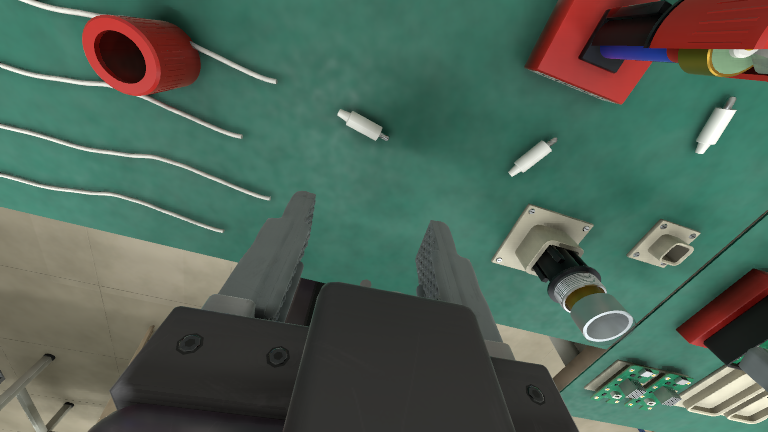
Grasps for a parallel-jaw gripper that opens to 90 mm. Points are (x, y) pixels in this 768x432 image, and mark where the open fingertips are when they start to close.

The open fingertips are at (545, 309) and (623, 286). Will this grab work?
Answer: Yes

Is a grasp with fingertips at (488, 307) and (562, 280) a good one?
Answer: No

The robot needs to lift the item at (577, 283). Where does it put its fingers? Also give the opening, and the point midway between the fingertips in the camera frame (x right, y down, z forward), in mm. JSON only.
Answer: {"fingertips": [[549, 311], [616, 277]], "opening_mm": 58, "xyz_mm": [164, 66, 241]}

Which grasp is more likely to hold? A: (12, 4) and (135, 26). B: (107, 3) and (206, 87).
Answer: B

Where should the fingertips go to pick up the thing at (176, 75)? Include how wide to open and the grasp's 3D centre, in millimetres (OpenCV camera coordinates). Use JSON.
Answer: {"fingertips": [[142, 5], [183, 98]], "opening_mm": 57, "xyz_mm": [-154, -113, 204]}

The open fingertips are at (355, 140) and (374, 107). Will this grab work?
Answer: Yes

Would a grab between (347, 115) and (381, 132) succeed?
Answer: No

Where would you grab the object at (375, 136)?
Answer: [[356, 142], [374, 105]]

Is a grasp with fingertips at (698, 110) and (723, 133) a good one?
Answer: Yes

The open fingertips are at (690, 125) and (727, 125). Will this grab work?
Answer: Yes

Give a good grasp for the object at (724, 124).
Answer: [[686, 123], [732, 124]]

